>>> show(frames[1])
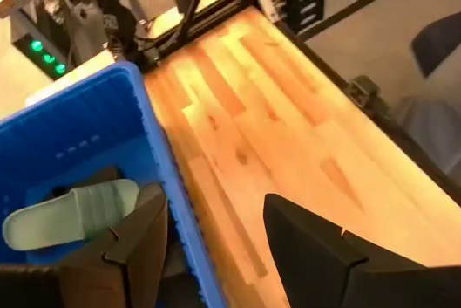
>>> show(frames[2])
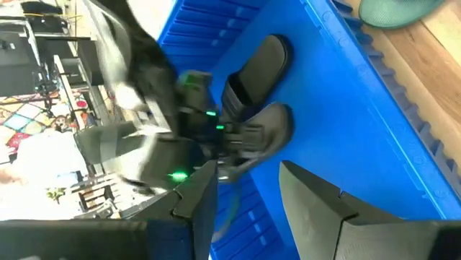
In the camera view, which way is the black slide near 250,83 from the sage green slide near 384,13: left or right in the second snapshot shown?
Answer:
Left.
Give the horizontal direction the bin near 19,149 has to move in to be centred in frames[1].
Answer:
Right.
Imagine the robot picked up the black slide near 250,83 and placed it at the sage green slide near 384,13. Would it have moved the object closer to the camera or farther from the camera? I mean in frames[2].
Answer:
Closer.
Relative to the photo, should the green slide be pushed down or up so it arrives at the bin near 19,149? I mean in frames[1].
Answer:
Up.
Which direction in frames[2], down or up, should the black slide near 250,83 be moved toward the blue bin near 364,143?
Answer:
Down.
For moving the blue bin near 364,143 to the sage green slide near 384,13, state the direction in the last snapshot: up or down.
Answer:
Up.
